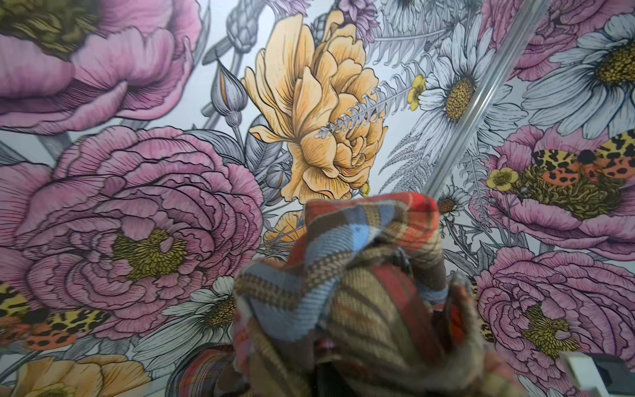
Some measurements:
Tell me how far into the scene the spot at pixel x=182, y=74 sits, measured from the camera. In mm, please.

about 266 millimeters

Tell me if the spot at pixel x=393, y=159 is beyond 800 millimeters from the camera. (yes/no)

no

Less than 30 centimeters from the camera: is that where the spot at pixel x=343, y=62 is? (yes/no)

no

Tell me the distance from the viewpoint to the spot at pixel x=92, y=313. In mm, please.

about 338 millimeters

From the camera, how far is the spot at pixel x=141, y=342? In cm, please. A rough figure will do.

about 41 centimeters

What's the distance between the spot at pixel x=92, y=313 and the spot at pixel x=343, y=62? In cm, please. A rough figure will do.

about 54 centimeters

